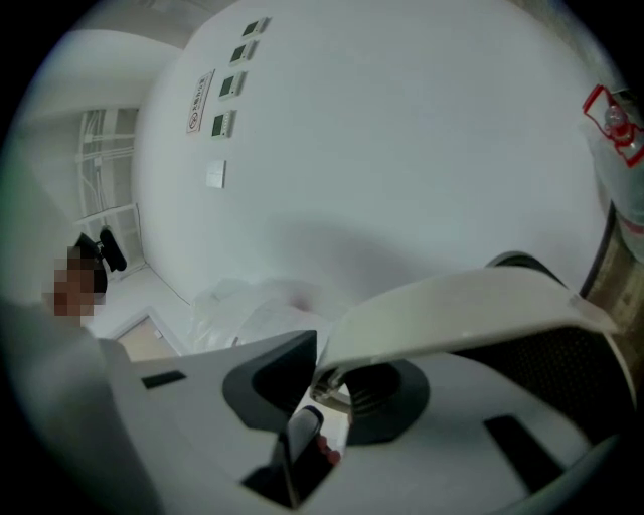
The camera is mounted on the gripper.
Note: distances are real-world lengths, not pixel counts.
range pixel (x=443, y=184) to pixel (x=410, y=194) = 0.069 metres
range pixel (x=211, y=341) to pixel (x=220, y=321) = 0.059 metres
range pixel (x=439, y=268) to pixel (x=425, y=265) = 0.033 metres
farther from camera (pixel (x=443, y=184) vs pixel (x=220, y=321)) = pixel (x=220, y=321)
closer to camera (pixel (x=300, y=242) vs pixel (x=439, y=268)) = pixel (x=439, y=268)
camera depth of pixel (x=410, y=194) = 0.260 metres
